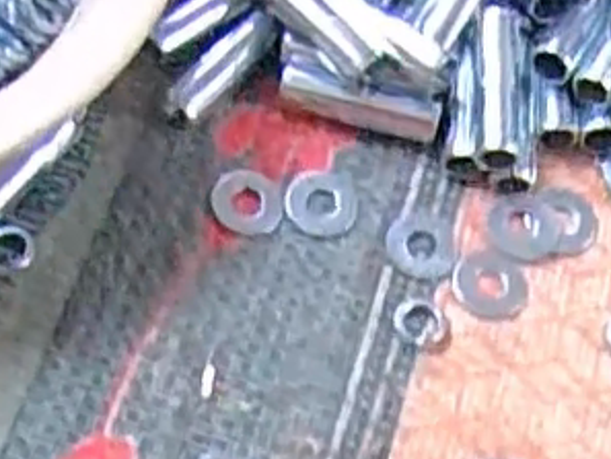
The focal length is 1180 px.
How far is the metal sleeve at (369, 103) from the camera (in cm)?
30.7
